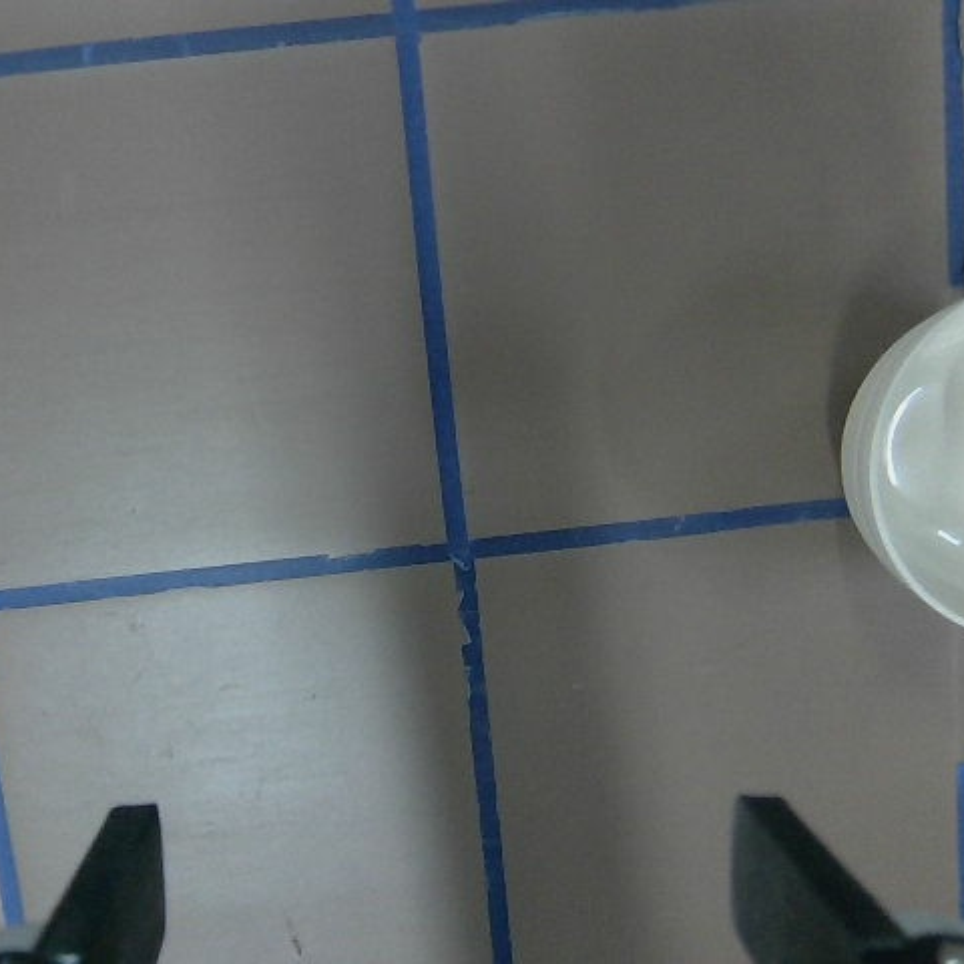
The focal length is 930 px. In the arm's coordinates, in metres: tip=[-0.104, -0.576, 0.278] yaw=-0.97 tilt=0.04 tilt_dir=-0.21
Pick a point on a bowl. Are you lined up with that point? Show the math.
Bowl: at (922, 442)
Going straight down, the gripper lands at: (384, 553)
Error right in the picture ≈ 0.256 m
Error up in the picture ≈ 0.048 m
Picture right, in the arm's axes = (cos(yaw), sin(yaw)) = (cos(-0.97), sin(-0.97)) = (0.565, -0.825)
Picture up, in the arm's axes = (-sin(yaw), cos(yaw)) = (0.825, 0.565)
Move = error right · picture right + error up · picture up = 0.256 · (0.565, -0.825) + 0.048 · (0.825, 0.565) = (0.184, -0.184) m
Target = tip + move = (-0.104, -0.576) + (0.184, -0.184) = (0.080, -0.760) m
Distance to move = √(0.184² + (-0.184)²) = 0.260 m
Lined up (within 0.02 m)? 0.260 ≥ 0.02, so no
